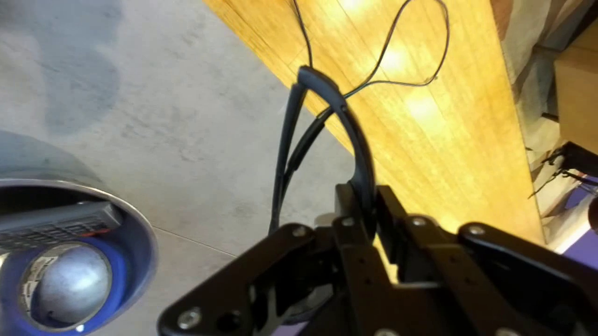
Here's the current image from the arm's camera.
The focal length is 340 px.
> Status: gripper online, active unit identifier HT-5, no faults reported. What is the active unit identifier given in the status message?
The active unit identifier is HT-5.
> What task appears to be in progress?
Handling a black cable
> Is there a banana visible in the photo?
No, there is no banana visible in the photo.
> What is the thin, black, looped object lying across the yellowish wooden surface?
It is a black cable.
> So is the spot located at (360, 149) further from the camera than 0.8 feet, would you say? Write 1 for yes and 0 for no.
0
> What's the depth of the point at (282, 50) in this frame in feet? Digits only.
4.1
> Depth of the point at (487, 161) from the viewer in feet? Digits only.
8.5
